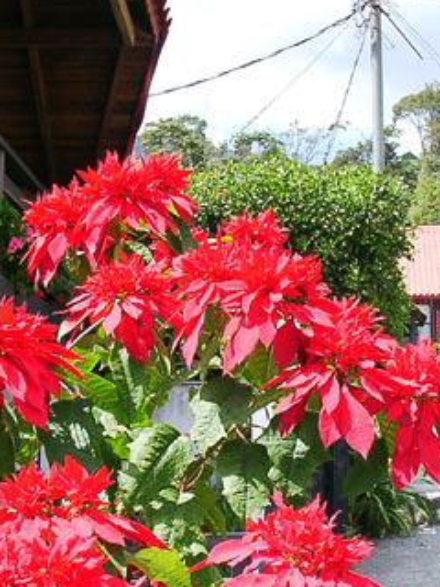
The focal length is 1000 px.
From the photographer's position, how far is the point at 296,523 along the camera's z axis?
1.71 meters

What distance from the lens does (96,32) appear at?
8412mm

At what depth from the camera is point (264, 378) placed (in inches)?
87.3

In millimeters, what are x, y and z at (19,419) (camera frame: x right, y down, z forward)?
(-420, 263, 2072)

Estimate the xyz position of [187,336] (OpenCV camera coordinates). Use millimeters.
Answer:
(-66, 88, 2054)

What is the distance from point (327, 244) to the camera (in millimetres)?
10471

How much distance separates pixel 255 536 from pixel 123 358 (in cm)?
61

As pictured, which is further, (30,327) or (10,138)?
(10,138)

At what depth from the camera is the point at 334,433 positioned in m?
1.86

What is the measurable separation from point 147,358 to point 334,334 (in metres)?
0.48

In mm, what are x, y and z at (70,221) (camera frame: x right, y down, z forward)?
(-370, -179, 2452)

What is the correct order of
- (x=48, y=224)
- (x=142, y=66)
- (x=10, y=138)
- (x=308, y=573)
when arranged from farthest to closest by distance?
(x=10, y=138) → (x=142, y=66) → (x=48, y=224) → (x=308, y=573)

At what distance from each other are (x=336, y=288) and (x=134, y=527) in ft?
29.7

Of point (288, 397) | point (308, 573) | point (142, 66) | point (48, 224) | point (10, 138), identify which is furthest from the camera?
point (10, 138)

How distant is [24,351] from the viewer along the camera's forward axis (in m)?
1.74

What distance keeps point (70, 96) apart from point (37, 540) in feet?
27.7

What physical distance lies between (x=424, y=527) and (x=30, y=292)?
5.69 meters

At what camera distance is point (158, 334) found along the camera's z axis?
247 centimetres

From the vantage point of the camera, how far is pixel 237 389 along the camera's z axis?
2.16m

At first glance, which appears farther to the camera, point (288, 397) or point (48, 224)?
point (48, 224)

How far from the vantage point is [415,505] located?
38.3ft

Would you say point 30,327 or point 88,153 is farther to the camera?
point 88,153

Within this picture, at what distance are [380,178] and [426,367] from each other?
922 cm
